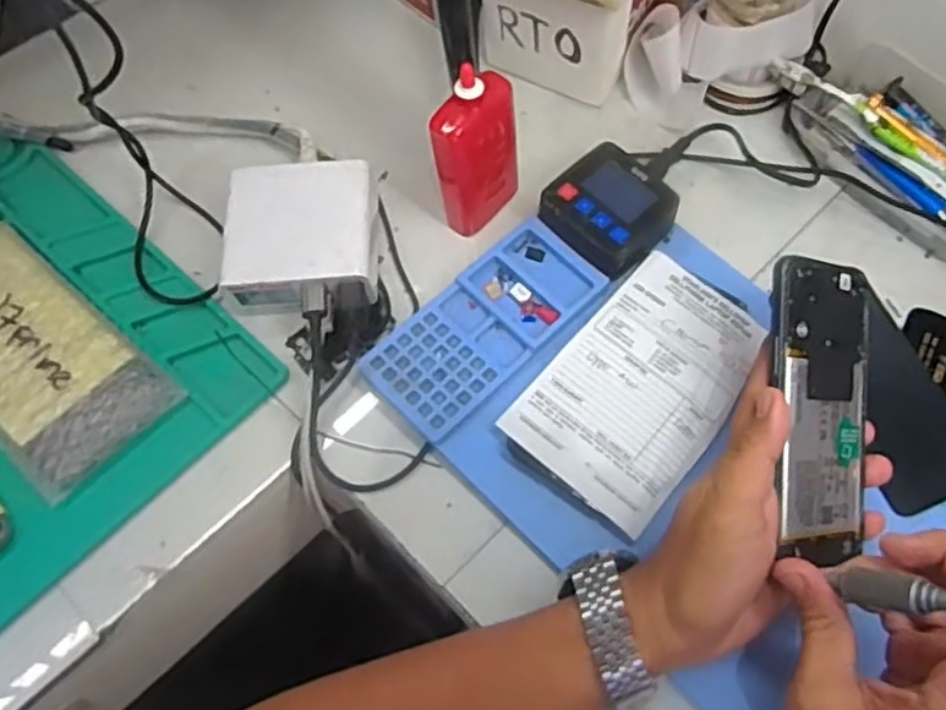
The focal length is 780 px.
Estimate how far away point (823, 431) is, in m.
0.402
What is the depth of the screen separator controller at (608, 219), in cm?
50.6
